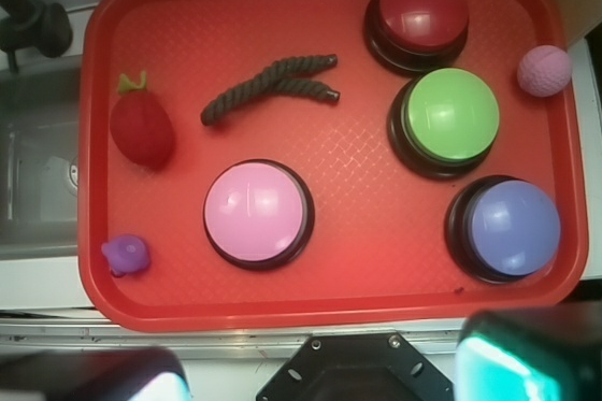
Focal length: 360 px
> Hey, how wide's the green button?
2.8 in
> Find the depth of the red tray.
11.5 in
